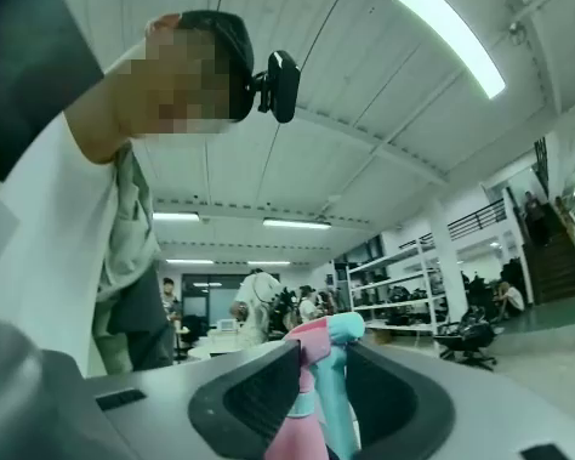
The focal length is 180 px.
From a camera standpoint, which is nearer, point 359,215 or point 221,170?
point 221,170

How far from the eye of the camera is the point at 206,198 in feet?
10.04

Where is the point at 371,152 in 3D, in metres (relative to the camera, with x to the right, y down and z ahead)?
(1.011, -0.991, 2.057)

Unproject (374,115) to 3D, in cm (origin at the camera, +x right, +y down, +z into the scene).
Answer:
(91.8, -131.2, 176.4)

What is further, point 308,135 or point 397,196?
point 397,196

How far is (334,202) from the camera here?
3.23 meters

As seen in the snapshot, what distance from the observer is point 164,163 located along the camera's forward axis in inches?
90.17

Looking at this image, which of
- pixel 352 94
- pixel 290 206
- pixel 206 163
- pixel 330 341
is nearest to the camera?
pixel 330 341

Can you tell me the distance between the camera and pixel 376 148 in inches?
78.87

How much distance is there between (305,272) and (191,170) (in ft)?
12.60

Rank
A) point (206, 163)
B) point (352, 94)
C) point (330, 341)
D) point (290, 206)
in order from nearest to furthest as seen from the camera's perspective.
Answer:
point (330, 341)
point (352, 94)
point (206, 163)
point (290, 206)

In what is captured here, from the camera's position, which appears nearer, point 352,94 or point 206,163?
point 352,94

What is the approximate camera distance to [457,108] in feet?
4.63

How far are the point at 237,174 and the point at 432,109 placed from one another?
2.63 metres

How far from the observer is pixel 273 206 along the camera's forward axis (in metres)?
3.38

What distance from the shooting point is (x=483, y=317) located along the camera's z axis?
1.37 metres

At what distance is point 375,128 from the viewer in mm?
1906

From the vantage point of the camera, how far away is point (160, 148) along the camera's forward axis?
206.8cm

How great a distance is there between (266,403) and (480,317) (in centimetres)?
299.5

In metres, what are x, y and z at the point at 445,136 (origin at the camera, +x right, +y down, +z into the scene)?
(2.052, -1.348, 1.805)

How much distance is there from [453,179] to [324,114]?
2455 millimetres

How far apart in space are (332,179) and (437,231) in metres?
2.07

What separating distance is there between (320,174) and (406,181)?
1.51 meters
